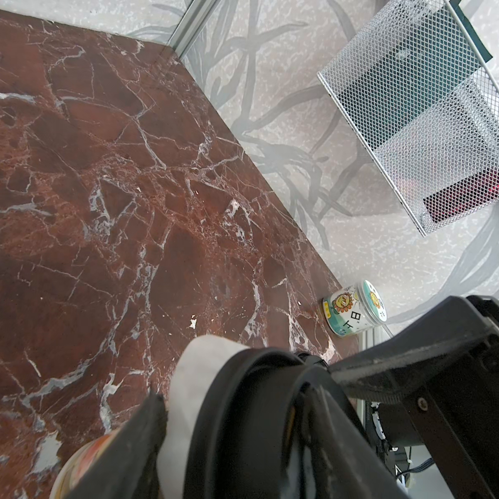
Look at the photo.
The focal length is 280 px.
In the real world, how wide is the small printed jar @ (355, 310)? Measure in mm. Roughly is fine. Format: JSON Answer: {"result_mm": 106}
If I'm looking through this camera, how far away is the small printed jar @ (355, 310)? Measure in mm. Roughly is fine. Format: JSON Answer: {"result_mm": 505}
